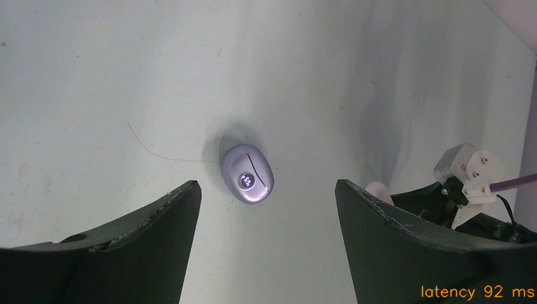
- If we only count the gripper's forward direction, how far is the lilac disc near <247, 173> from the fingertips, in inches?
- 3.2 inches.
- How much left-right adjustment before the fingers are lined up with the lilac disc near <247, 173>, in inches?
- Left 0.9 inches.
